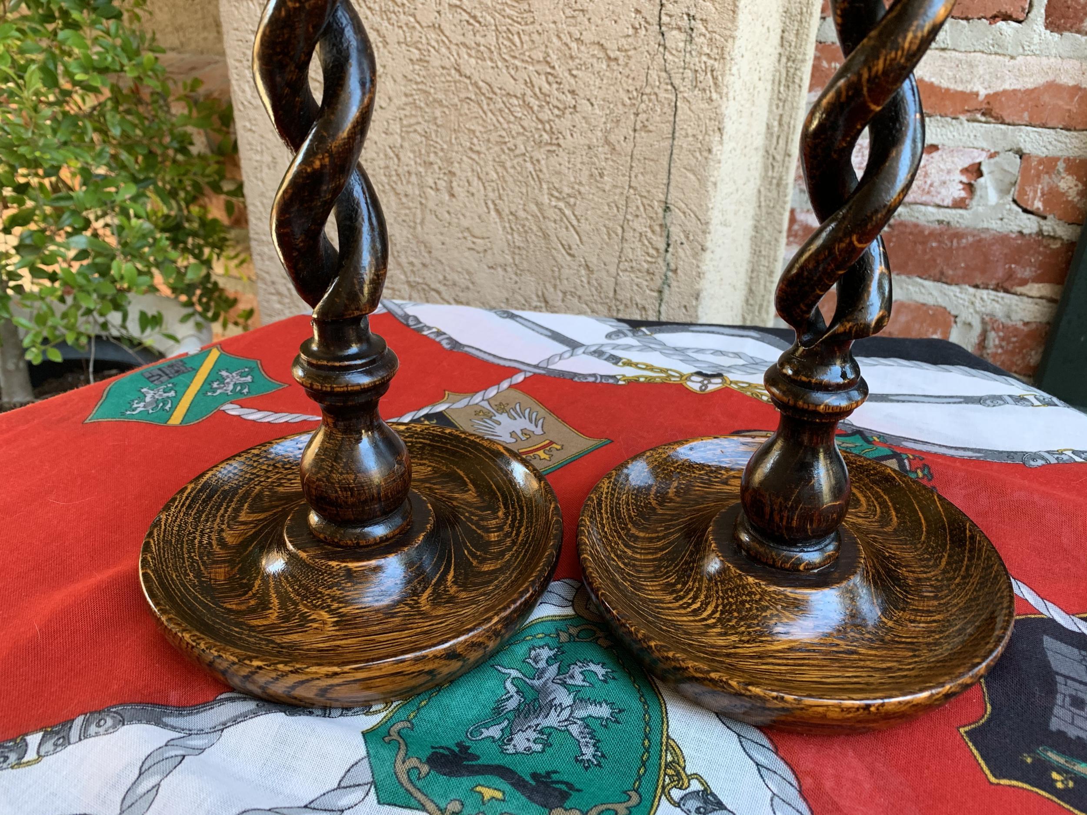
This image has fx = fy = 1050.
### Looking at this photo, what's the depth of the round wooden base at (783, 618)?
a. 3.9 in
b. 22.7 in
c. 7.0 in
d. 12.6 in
d

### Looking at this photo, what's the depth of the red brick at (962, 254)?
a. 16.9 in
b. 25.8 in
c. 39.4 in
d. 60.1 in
b

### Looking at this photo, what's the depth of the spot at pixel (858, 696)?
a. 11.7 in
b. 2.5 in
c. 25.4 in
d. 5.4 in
a

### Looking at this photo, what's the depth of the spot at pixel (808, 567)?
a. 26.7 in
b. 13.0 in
b

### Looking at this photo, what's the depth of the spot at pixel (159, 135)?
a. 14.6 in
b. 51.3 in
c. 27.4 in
c

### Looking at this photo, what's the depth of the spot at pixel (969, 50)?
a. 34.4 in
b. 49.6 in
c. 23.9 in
c

